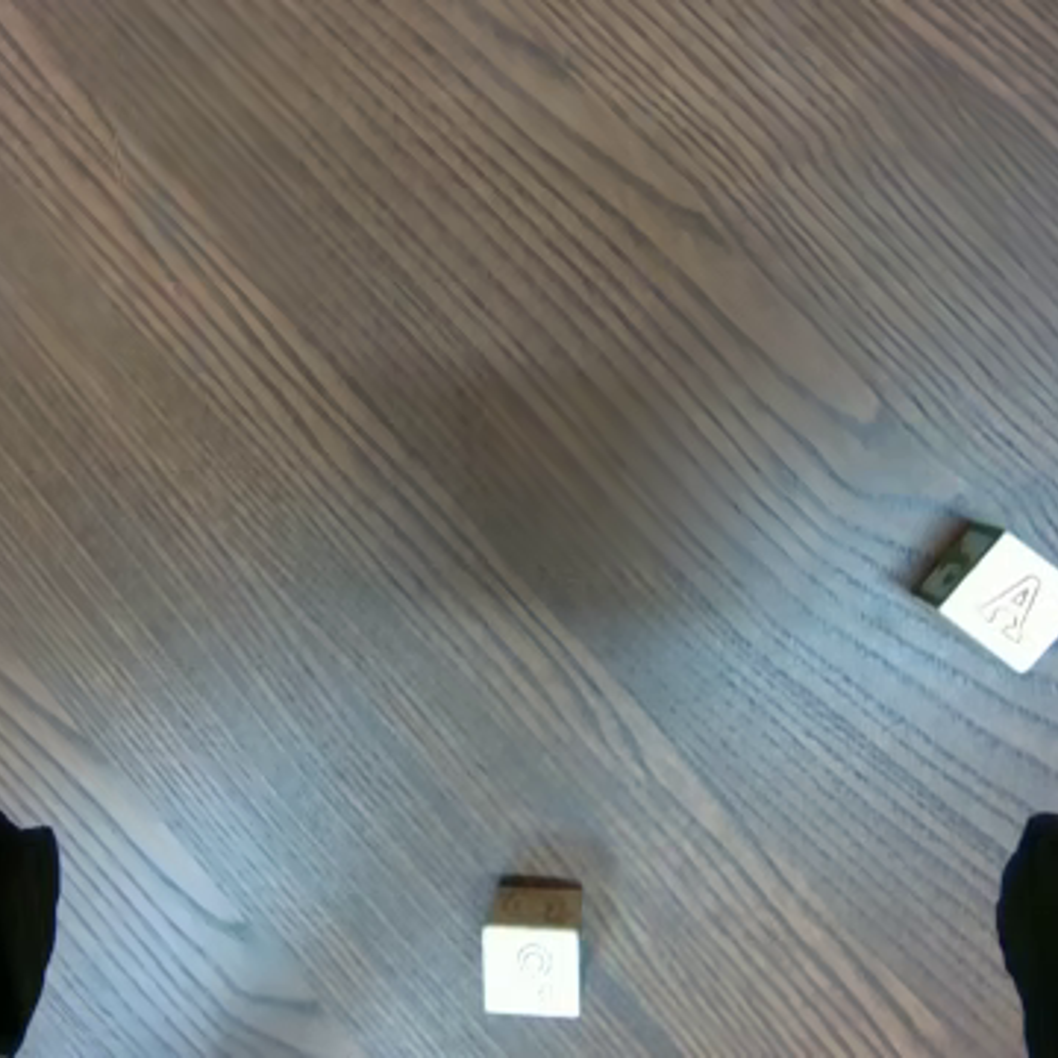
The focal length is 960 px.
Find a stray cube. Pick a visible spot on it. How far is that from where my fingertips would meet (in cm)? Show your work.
Where the fingertips would meet: pixel (482, 868), depth ≈ 9.5 cm
Stray cube: pixel (530, 936), depth ≈ 30.1 cm
Forward = object depth - fingertip depth = 30.1 - 9.5 = 20.6 cm
Right of the fingertips ≈ 1.3 cm
Down from the fingertips ≈ 9.4 cm
Distance = √(forward² + right² + down²) = √(20.6² + 1.3² + 9.4²) = 22.7 cm
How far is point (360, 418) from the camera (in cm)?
32.3
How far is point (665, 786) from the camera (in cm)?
31.8
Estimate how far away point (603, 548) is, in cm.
31.4
